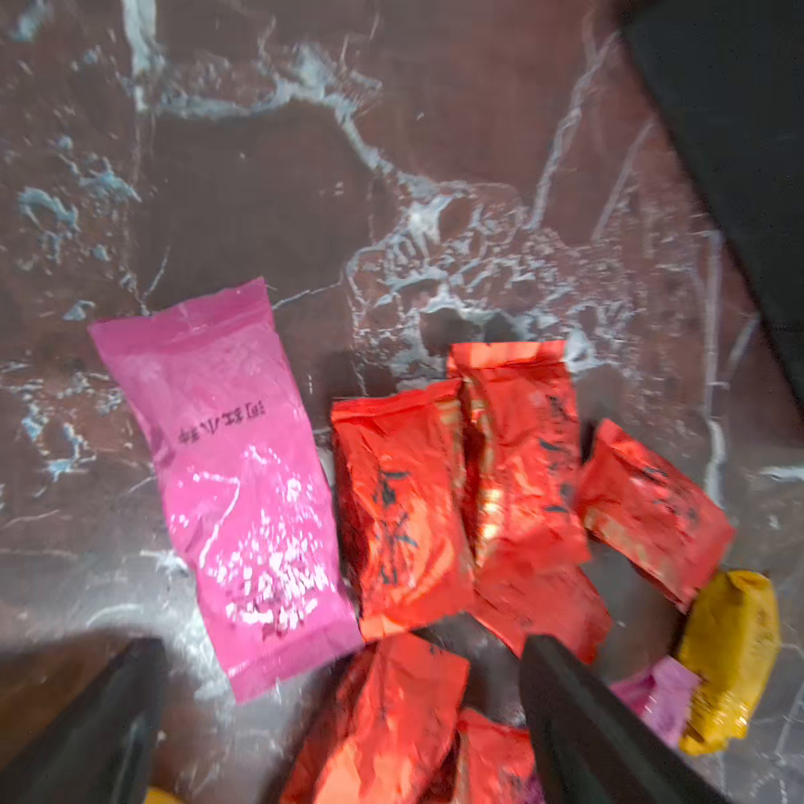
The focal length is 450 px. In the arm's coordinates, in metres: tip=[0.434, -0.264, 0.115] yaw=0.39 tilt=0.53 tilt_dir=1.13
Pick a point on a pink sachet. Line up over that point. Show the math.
Pink sachet: pixel (197, 364)
Spot straight below the gripper: (264, 534)
Offset right in the image ≈ -0.019 m
Offset up in the image ≈ 0.056 m
Image right, in the arm's axes = (cos(yaw), sin(yaw)) = (cos(0.39), sin(0.39)) = (0.925, 0.380)
Image up, in the arm's axes = (-sin(yaw), cos(yaw)) = (-0.380, 0.925)
Move = offset right × image right + offset up × image up = -0.019 × (0.925, 0.380) + 0.056 × (-0.380, 0.925) = (-0.039, 0.045) m
Goal = tip + move = (0.434, -0.264) + (-0.039, 0.045) = (0.395, -0.219) m
Length of the move = √((-0.039)² + 0.045²) = 0.060 m
Lined up before moving (within 0.02 m)? 0.060 ≥ 0.02, so no
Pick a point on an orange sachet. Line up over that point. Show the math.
Orange sachet: pixel (398, 437)
Spot straight below the gripper: (264, 534)
Offset right in the image ≈ 0.055 m
Offset up in the image ≈ 0.027 m
Image right, in the arm's axes = (cos(yaw), sin(yaw)) = (cos(0.39), sin(0.39)) = (0.925, 0.380)
Image up, in the arm's axes = (-sin(yaw), cos(yaw)) = (-0.380, 0.925)
Move = offset right × image right + offset up × image up = 0.055 × (0.925, 0.380) + 0.027 × (-0.380, 0.925) = (0.041, 0.046) m
Goal = tip + move = (0.434, -0.264) + (0.041, 0.046) = (0.475, -0.218) m
Length of the move = √(0.041² + 0.046²) = 0.062 m
Lined up before moving (within 0.02 m)? 0.062 ≥ 0.02, so no
